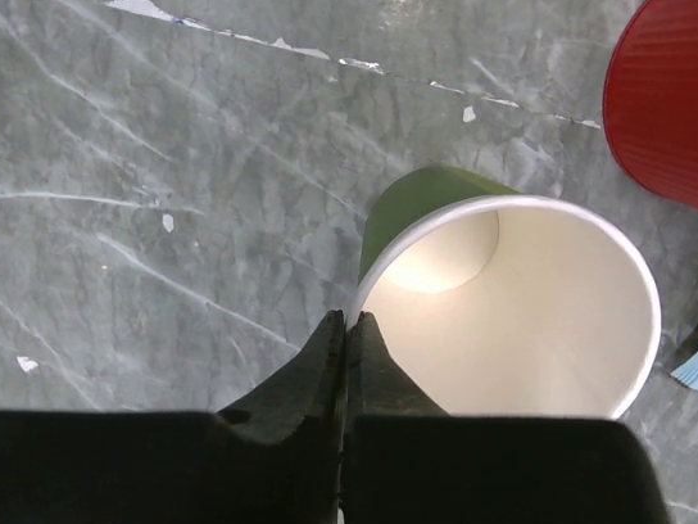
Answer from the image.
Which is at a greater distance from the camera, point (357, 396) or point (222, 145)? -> point (222, 145)
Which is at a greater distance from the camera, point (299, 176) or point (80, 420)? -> point (299, 176)
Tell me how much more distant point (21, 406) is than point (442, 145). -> 0.041 m
